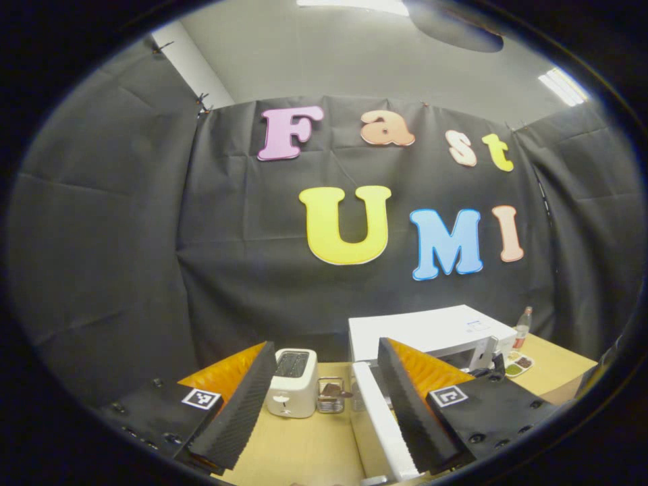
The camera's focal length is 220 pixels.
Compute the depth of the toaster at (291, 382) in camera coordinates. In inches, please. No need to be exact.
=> That's 16 inches.
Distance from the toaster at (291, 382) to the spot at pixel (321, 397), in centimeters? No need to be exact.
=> Roughly 12 centimeters.
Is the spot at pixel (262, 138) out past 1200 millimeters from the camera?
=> No.
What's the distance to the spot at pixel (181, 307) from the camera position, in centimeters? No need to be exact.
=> 68 centimeters from the camera.
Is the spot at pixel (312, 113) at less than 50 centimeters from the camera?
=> No.
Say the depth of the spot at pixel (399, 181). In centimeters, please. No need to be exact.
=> Approximately 82 centimeters.
